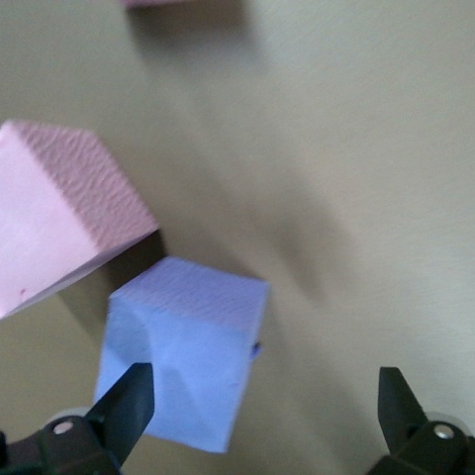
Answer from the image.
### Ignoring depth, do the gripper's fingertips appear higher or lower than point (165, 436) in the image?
Higher

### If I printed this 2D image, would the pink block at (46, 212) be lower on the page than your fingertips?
No

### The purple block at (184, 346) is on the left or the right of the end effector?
Left

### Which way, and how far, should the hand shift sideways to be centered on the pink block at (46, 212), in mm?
85 millimeters to the left

